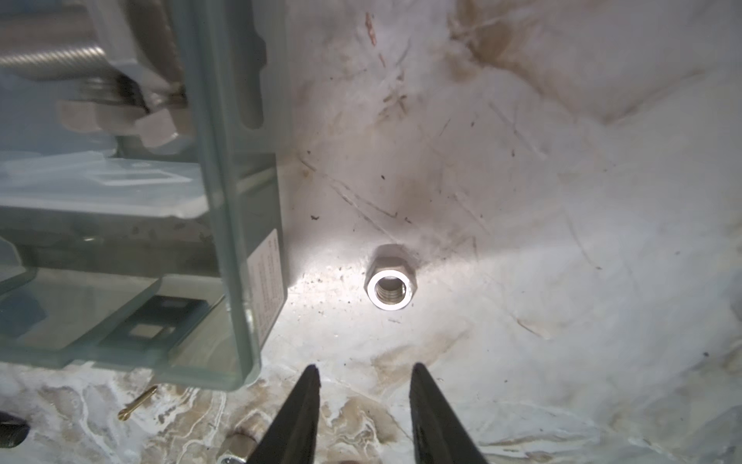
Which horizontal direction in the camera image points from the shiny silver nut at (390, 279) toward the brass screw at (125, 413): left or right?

left

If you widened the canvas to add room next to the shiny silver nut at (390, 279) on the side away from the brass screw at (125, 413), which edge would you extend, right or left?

right

